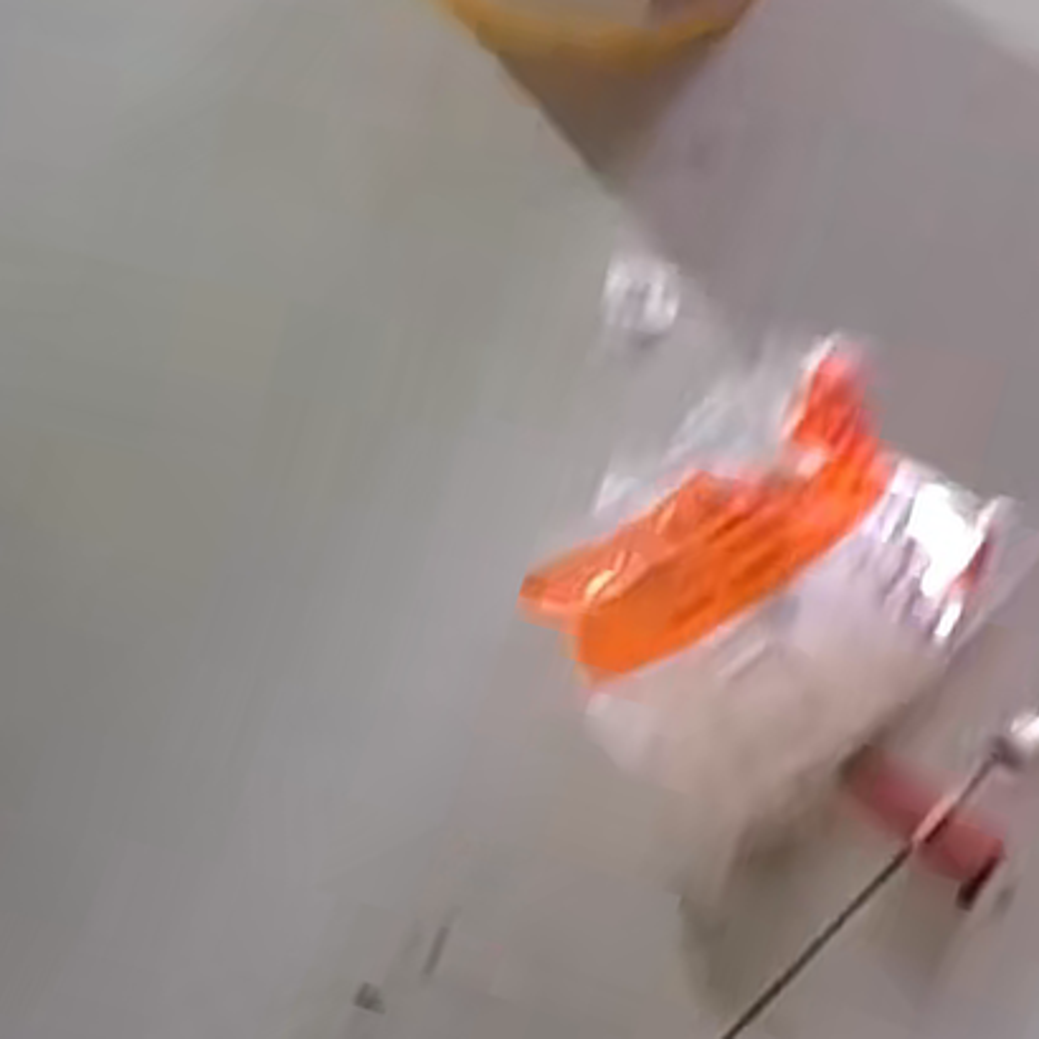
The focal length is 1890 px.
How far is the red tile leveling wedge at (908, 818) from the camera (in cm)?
77.6
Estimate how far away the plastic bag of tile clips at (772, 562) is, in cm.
77.3
